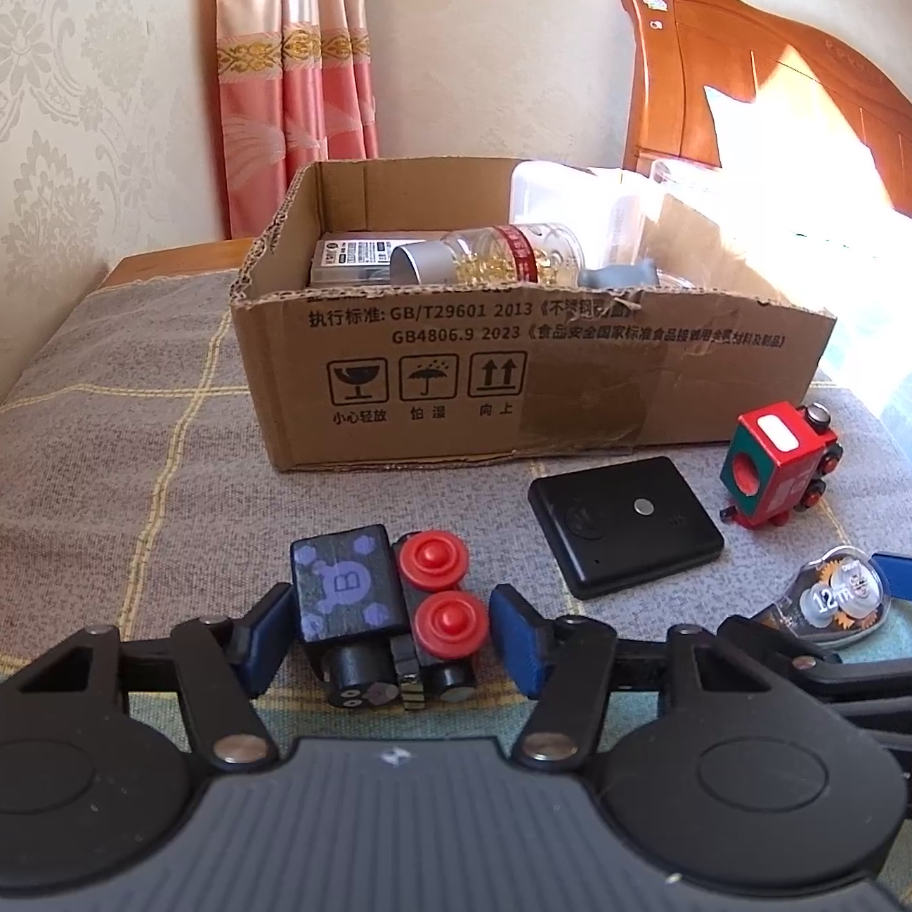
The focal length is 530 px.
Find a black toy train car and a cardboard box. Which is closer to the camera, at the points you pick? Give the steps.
Black toy train car: at (387, 621), depth ~ 12.7 cm
Cardboard box: at (356, 374), depth ~ 17.5 cm
Depths: 12.7 < 17.5
Closer to the camera: black toy train car
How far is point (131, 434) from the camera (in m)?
0.221
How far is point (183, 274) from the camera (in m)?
0.360
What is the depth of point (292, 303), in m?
0.154
